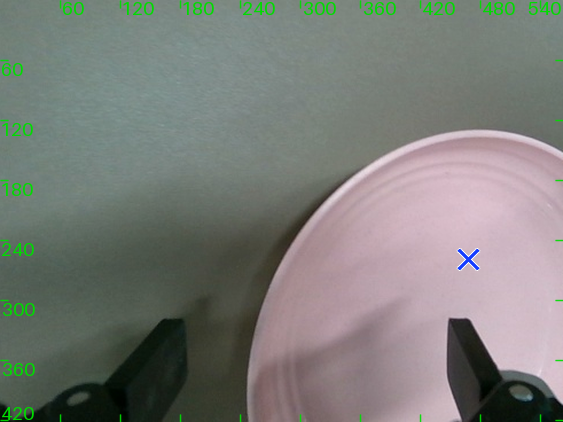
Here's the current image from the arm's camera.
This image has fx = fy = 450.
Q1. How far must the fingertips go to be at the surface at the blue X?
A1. 89 mm

